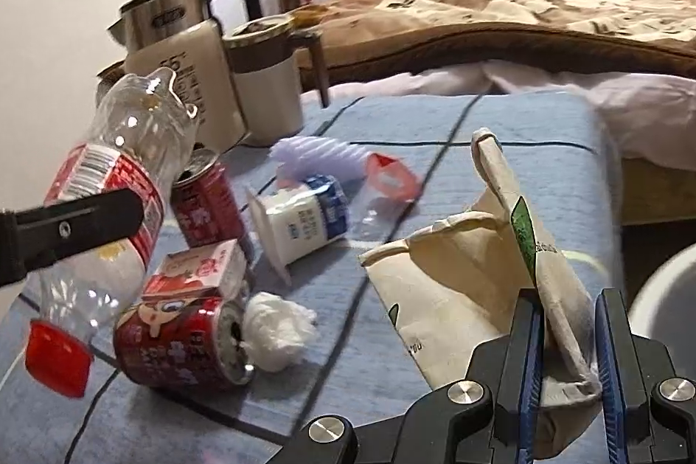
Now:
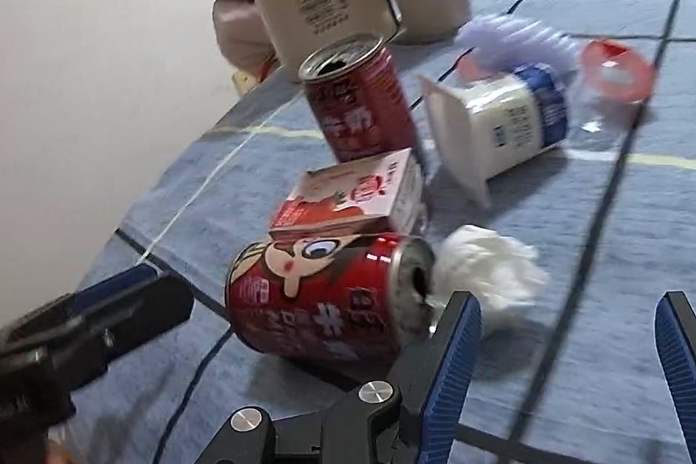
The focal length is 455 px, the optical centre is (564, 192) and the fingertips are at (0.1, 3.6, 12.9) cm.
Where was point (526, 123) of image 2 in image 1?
[313, 221]
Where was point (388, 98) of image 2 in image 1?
[221, 201]
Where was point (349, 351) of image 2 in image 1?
[192, 376]
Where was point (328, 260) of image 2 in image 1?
[177, 313]
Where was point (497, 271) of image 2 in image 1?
[280, 323]
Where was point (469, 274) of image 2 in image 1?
[261, 324]
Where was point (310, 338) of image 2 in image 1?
[167, 367]
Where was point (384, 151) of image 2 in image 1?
[218, 241]
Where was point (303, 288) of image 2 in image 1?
[162, 332]
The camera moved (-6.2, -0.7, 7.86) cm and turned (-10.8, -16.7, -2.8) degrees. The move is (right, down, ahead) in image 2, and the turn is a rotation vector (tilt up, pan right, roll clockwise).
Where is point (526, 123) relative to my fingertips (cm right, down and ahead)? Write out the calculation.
In image 1: (313, 221)
Lens distortion: too large to triangulate
Estimated depth ≈ 21.8 cm
Right of the camera = (x - centre x) × depth / focal length = (526 - 564) × 21.8 / 455 = -1.8 cm
Down from the camera = (y - centre y) × depth / focal length = (123 - 192) × 21.8 / 455 = -3.3 cm
Offset = (right, down, depth) - fingertips = (-1.8, -3.3, 21.8) - (0.1, 3.6, 12.9) = (-1.9, -6.9, 8.9) cm
Between the fingers? no
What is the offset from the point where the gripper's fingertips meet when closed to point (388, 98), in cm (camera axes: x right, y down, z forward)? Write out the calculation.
In image 1: (221, 201)
Lens distortion: too large to triangulate
Estimated depth ≈ 21.0 cm
Right of the camera ≈ -8.7 cm
Down from the camera ≈ -4.6 cm
Offset = (right, down, depth) - fingertips = (-8.7, -4.6, 21.0) - (0.1, 3.6, 12.9) = (-8.8, -8.2, 8.1) cm
Between the fingers? no
